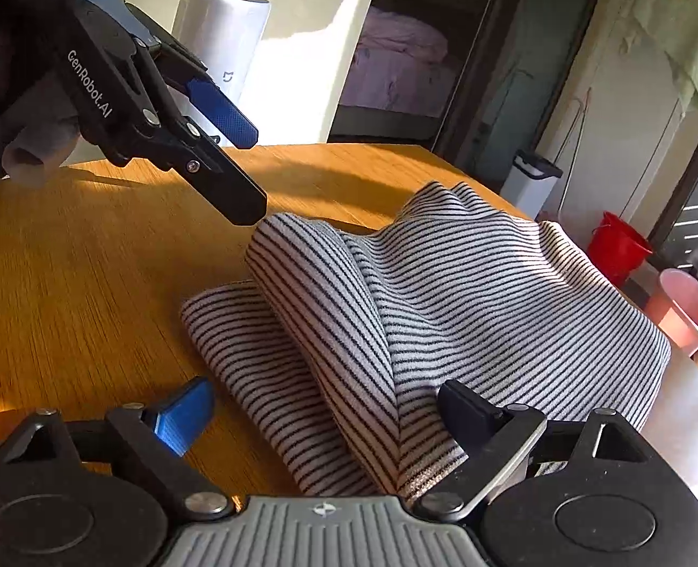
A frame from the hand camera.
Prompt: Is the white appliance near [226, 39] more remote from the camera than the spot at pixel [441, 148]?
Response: No.

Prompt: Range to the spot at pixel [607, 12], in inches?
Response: 58.4 inches.

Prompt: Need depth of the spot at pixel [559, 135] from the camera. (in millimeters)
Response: 1911 millimeters.

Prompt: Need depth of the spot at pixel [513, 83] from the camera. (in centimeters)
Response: 185.1 centimeters.

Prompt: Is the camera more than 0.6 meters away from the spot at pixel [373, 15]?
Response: Yes.

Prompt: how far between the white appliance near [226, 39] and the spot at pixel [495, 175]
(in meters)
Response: 2.071 meters.

